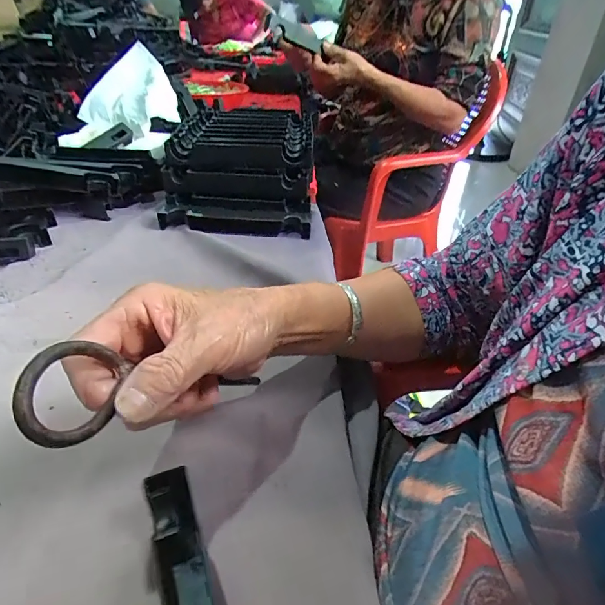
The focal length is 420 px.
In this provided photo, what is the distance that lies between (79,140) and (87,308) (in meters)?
0.45

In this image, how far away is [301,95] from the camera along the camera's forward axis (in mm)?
1585

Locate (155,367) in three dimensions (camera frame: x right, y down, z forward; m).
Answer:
(-0.067, 0.030, 0.191)

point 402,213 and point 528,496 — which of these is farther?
point 402,213

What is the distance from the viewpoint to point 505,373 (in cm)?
24.7

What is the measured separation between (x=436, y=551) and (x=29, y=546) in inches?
9.09

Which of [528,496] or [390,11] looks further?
[390,11]

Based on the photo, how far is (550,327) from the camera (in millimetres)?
221

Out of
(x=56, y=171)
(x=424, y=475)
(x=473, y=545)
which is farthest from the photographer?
(x=56, y=171)

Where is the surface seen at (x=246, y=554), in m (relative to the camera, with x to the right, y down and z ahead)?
(-0.032, 0.144, 0.239)

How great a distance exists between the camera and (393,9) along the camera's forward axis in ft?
2.98

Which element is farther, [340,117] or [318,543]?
[340,117]

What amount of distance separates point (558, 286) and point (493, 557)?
0.482ft

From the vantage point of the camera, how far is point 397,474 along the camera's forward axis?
340 millimetres

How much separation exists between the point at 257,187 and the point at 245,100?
0.70 metres

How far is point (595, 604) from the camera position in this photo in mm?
169

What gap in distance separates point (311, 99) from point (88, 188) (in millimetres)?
1342

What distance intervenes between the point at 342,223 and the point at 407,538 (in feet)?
2.82

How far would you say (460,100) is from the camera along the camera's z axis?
883 millimetres

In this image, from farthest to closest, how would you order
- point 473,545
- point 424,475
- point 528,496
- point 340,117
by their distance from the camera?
1. point 340,117
2. point 424,475
3. point 473,545
4. point 528,496

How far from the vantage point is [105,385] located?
0.19m

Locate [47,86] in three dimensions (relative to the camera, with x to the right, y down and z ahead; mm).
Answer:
(-677, -575, 1113)

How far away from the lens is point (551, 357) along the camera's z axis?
0.21 m
